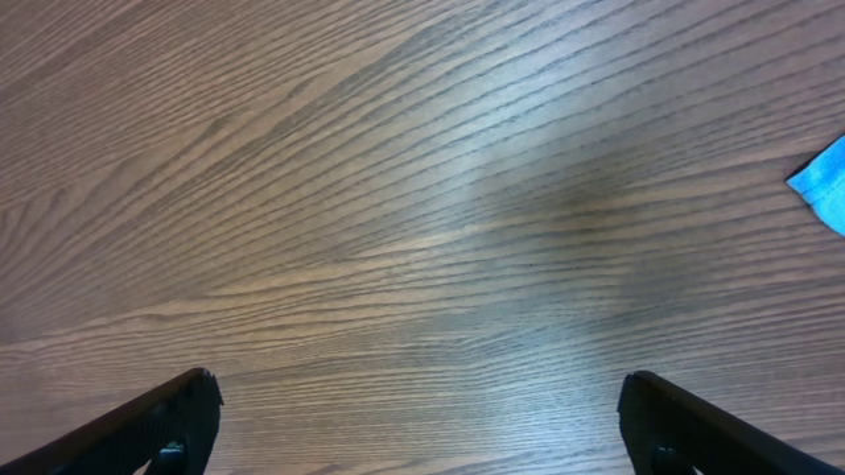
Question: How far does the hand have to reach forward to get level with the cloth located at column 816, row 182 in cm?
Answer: 13.0 cm

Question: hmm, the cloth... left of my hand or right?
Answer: right

